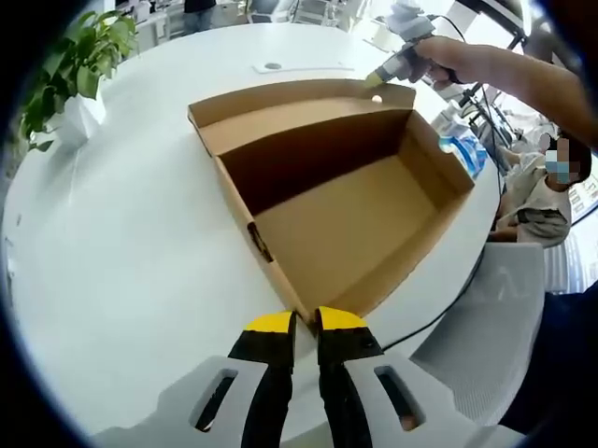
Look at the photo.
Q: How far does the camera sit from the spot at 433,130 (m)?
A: Approximately 0.227 meters
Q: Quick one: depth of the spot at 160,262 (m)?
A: Approximately 0.171 meters
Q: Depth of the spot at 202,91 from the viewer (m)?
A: Approximately 0.280 meters
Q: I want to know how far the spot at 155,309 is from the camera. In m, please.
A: Approximately 0.151 meters
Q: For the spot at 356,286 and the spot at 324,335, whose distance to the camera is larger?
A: The spot at 356,286
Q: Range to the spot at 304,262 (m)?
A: Approximately 0.206 meters
